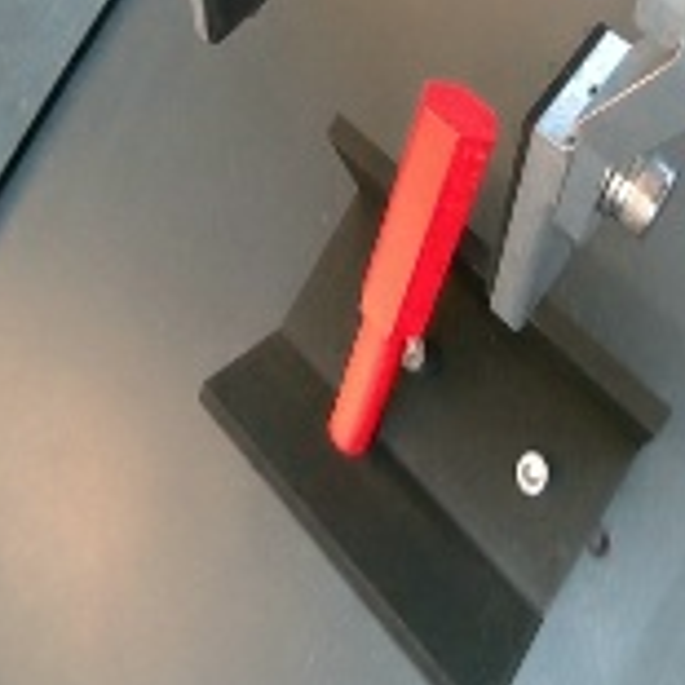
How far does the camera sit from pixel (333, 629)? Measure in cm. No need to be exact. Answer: 25 cm.
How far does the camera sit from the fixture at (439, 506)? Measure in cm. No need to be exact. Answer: 24 cm.
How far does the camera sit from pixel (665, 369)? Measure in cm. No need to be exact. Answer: 23 cm.
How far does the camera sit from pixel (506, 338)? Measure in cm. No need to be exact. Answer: 24 cm.
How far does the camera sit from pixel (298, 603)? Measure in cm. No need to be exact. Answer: 25 cm.
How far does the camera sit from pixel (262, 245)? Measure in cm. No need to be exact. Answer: 28 cm.
